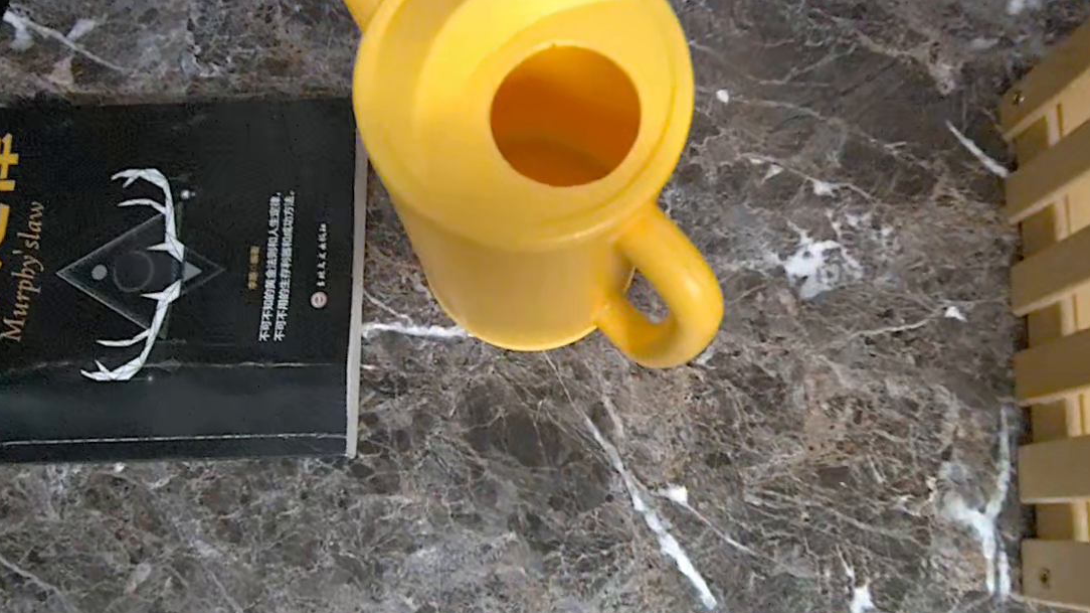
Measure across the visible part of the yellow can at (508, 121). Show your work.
True size ≈ 9.0 cm
Endpoints: (370, 158), (692, 73)
Size in pixels = √((692 - 370)² + (158 - 73)²) = 333 px
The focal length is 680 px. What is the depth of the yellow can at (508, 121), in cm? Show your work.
Distance = focal length × true size / size in pixels = 680 × 9.0 / 333 = 18.4 cm
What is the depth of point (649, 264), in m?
0.190
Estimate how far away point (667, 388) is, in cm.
28.3
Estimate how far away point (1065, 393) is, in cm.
25.6
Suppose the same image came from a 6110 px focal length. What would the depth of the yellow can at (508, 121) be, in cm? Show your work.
Distance = focal length × true size / size in pixels = 6110 × 9.0 / 333 = 165.1 cm
